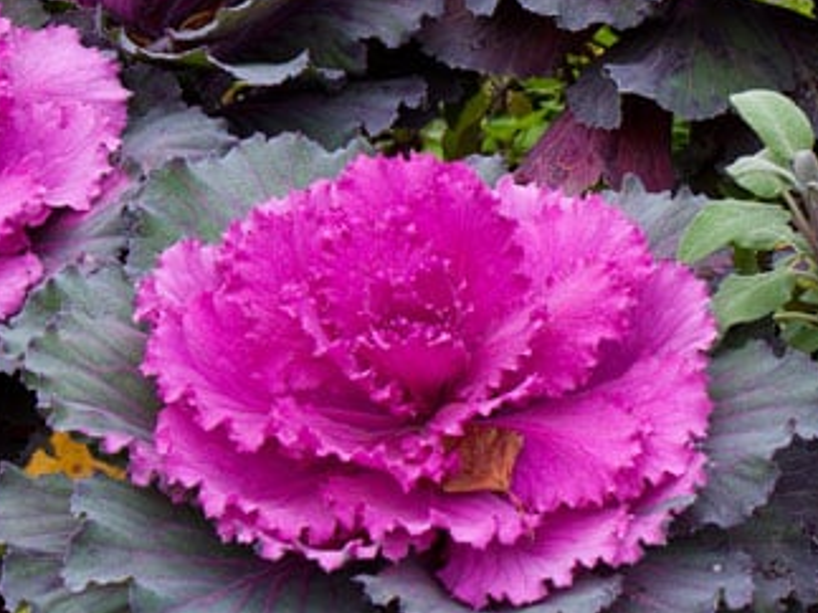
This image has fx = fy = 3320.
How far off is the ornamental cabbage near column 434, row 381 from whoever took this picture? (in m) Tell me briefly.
The distance from the camera to the ornamental cabbage near column 434, row 381 is 1.27 m.
